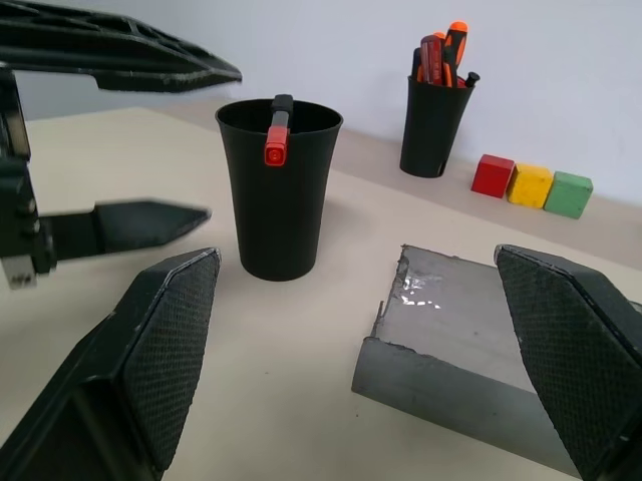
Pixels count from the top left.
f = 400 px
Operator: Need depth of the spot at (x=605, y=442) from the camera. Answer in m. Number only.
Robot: 0.062
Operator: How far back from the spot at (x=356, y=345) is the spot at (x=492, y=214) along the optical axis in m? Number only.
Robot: 0.193
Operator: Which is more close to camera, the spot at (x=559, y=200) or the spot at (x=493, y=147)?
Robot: spot at (x=559, y=200)
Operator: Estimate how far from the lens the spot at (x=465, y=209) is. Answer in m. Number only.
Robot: 0.439
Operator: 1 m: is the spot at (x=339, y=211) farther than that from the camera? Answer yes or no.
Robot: No.
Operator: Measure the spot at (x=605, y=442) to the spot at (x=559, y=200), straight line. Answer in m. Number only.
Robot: 0.455
